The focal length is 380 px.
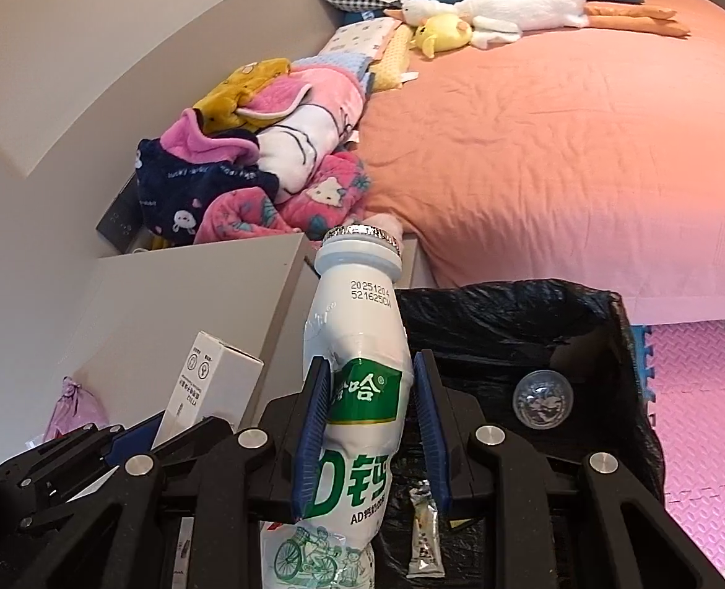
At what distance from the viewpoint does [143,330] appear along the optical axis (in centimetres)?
41.6

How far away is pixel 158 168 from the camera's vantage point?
1.890 feet

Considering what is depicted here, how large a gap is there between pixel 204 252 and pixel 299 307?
16.1 cm

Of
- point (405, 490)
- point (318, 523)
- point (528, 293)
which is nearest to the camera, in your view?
point (318, 523)

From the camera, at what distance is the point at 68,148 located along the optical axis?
0.512m

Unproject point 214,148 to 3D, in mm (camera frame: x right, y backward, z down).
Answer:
(-247, -563, -239)

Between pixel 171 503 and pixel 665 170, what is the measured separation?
870 mm

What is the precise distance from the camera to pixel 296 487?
69 millimetres

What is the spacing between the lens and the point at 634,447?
0.772ft

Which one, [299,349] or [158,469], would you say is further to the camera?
[299,349]

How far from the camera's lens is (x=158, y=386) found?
0.353m

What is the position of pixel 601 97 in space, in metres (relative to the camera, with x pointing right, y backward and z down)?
(0.599, -0.717, -0.485)

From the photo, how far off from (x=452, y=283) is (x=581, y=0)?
1.140 meters

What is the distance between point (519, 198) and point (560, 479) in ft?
2.316

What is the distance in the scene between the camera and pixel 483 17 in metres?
1.022

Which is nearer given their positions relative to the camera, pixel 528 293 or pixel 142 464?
pixel 142 464

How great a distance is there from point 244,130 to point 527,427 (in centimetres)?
63.0

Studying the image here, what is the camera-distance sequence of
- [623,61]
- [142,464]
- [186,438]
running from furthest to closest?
[623,61] → [186,438] → [142,464]

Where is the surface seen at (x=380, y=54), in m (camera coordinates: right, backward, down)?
(0.056, -1.100, -0.810)

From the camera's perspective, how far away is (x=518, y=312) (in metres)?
0.370

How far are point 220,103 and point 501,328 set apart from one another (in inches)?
25.95

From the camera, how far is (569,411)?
1.371 ft

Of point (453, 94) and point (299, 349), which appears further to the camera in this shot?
point (453, 94)
